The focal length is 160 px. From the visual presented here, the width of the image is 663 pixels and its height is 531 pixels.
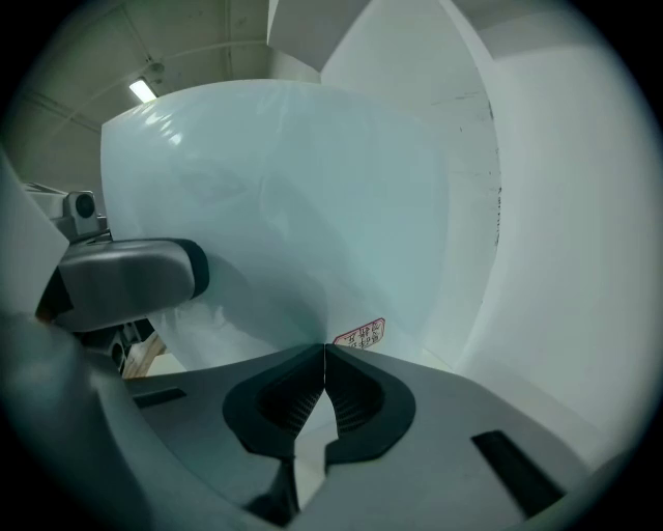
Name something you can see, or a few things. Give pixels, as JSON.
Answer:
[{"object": "small red-bordered label", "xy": [359, 335]}]

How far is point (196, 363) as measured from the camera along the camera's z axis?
3.60 inches
